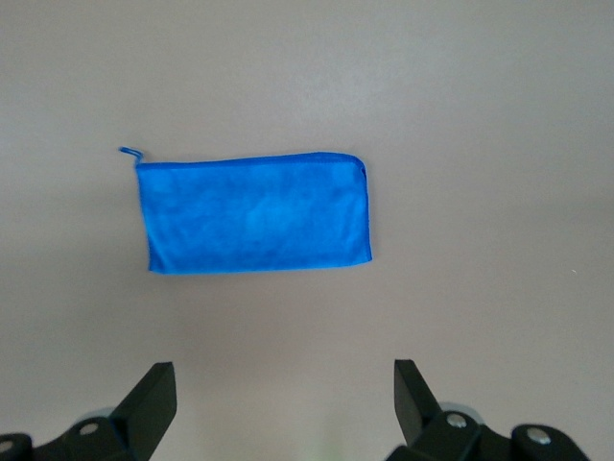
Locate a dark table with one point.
No dark table in view, so I can't say.
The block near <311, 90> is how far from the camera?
The camera can't see the block from here.
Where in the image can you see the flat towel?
<254, 212>
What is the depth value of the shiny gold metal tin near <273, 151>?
This photo doesn't show any shiny gold metal tin.
